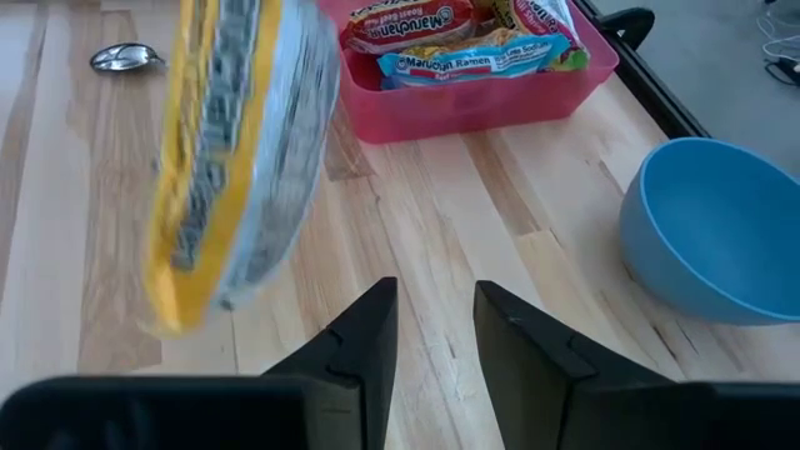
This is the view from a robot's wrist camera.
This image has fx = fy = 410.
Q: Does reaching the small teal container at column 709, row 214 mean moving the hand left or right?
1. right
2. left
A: 1
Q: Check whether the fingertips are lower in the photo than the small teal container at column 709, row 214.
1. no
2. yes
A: 2
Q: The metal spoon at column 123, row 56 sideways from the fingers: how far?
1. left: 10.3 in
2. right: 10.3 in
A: 1
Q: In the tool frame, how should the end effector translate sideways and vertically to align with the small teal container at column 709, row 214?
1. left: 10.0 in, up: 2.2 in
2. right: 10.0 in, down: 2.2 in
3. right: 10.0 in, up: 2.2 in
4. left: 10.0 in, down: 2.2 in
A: 2
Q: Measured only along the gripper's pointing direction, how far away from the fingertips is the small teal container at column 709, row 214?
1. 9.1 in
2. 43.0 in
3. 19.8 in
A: 1
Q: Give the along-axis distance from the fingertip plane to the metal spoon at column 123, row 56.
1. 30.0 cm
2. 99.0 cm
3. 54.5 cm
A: 1
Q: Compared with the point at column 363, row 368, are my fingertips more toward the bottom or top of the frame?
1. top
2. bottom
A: 1
